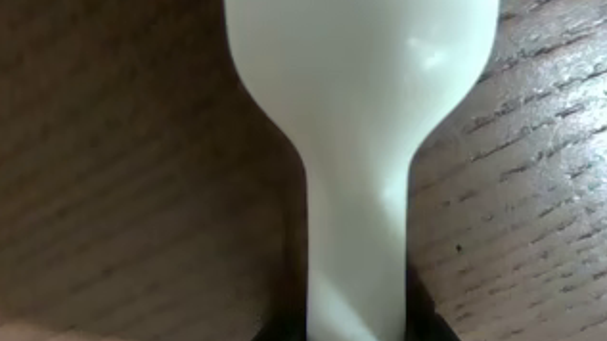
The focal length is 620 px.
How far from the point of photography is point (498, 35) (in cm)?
6.9

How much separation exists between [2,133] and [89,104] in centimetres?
1.2

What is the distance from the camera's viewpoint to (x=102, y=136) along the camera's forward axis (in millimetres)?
79

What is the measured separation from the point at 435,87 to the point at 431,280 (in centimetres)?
3.3

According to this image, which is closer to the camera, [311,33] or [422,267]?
[311,33]

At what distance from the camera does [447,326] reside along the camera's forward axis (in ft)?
0.284

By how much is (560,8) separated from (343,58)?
0.082ft

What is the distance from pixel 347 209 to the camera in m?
0.081

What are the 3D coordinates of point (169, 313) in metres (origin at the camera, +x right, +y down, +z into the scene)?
(-0.020, 0.021, 0.095)

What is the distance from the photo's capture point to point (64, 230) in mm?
87

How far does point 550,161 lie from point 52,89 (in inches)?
2.45

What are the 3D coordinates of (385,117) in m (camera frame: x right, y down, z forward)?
(0.010, -0.006, 0.072)

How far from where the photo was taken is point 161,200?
8.4 cm

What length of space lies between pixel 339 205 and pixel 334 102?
0.049 ft

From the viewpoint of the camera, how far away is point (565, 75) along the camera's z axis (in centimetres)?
7.2

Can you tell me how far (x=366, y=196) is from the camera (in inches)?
3.13

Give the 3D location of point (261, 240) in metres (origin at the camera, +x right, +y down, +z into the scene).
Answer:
(-0.006, 0.009, 0.087)

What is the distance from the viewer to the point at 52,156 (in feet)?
0.264
